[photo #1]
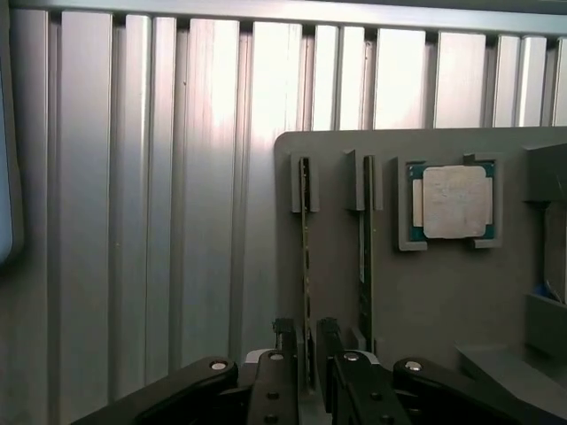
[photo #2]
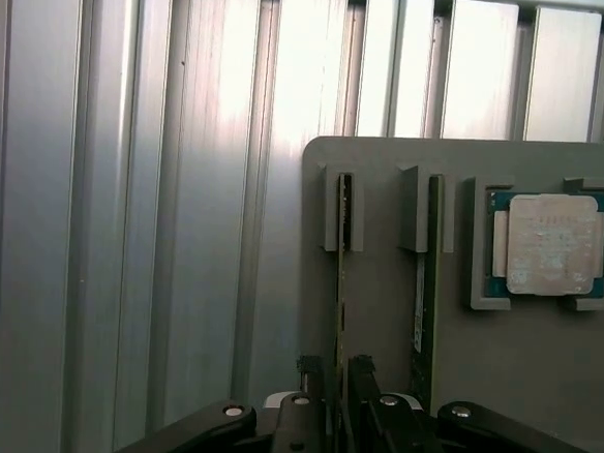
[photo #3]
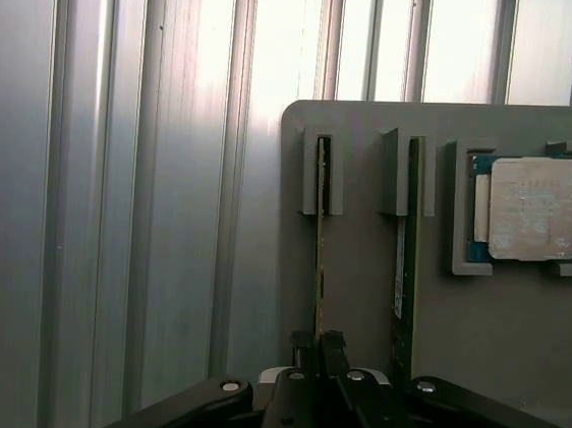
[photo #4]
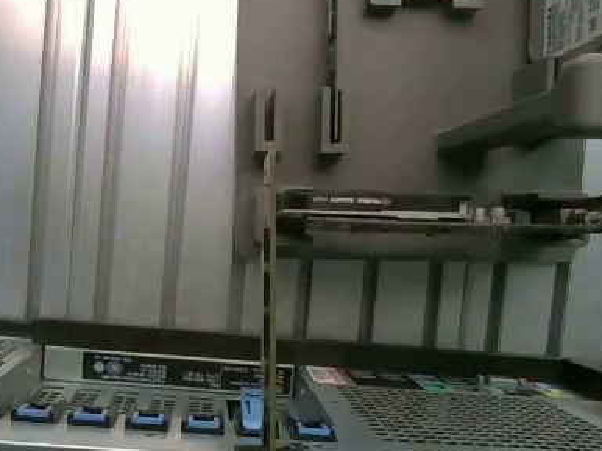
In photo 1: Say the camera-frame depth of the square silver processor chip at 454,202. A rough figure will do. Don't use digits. eight inches
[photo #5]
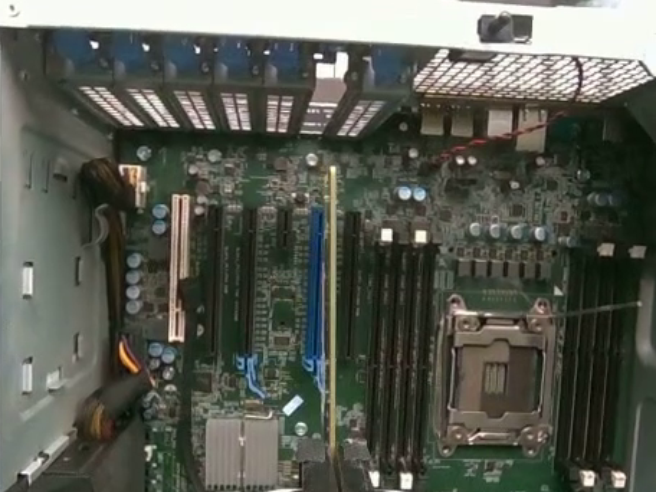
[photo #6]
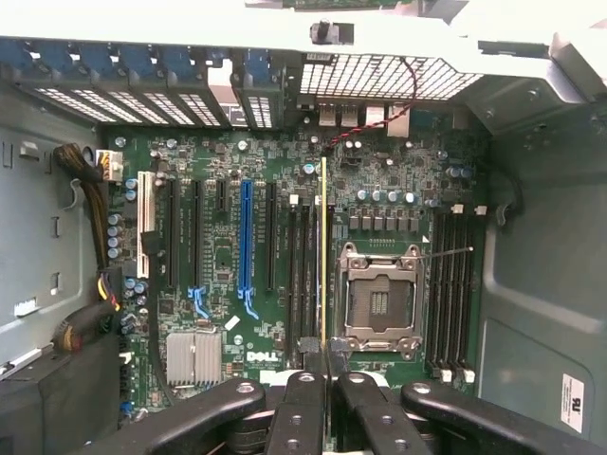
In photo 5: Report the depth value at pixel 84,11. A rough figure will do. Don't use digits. seven inches
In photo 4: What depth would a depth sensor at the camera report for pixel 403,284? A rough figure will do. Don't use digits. fifteen inches
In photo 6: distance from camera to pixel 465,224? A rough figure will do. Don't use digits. thirteen inches
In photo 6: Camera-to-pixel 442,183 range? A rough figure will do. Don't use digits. thirteen inches
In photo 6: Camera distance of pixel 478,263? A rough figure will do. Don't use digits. thirteen inches
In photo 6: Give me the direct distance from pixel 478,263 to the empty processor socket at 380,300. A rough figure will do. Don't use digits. four inches
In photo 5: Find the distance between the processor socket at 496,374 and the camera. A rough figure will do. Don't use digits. fourteen inches
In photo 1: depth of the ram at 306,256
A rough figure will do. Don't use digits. eight inches
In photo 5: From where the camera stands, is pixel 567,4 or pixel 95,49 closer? pixel 95,49
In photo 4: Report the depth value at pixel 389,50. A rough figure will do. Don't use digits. fifteen inches
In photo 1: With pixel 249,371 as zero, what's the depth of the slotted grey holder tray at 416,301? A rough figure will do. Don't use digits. five inches
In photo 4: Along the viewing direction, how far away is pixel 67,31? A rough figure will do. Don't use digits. fourteen inches
